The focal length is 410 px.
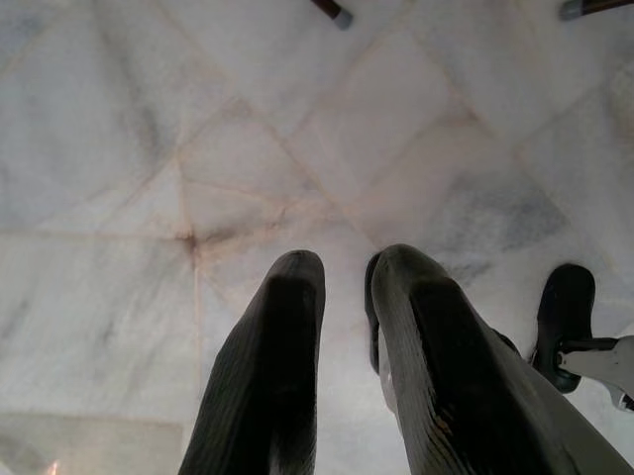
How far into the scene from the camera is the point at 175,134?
671 millimetres

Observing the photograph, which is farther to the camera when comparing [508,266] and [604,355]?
[508,266]

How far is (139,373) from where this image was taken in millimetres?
705

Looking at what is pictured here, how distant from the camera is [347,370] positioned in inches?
26.25

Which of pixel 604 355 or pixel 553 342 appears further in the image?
pixel 553 342

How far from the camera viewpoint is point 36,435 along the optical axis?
2.413 feet

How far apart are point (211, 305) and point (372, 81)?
1.478 ft

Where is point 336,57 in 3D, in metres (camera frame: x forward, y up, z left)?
(0.641, 0.287, -0.027)

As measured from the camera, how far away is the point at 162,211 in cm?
68.0

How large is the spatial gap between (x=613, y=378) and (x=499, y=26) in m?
0.52

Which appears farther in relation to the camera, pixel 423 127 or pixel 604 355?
pixel 423 127

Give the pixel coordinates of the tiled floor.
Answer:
[150,148]

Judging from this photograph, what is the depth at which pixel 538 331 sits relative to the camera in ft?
2.11

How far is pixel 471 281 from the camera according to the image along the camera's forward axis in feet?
2.12

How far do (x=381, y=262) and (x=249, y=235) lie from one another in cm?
58.8

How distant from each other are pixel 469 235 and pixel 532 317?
16.6cm

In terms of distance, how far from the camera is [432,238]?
0.65 metres

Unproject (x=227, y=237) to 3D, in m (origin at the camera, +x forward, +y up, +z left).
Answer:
(0.672, 0.002, 0.152)
